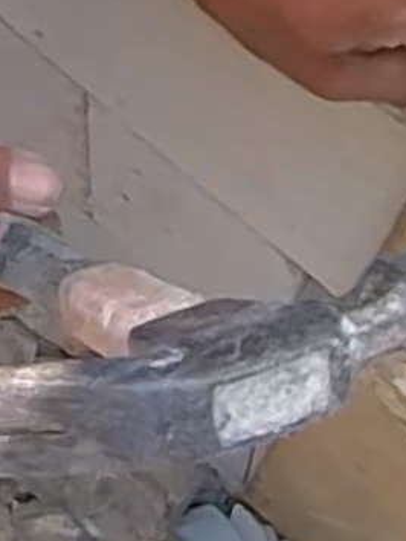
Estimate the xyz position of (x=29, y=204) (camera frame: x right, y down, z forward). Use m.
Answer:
(-0.057, -0.021, 0.328)

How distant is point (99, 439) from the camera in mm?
189

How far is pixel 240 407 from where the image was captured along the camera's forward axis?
0.190 m

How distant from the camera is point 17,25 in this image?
2.370ft

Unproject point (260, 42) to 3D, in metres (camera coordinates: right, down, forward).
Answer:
(0.019, -0.075, 0.345)

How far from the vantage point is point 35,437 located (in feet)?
0.631

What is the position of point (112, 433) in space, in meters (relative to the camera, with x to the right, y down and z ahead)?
(-0.017, 0.031, 0.187)

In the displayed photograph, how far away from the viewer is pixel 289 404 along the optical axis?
0.195 meters

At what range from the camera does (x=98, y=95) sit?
2.286 feet

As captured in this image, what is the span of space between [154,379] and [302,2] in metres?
0.165

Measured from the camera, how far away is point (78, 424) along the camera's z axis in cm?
18.8

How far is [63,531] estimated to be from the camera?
1.121 meters

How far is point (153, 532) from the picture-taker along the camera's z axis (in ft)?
3.484
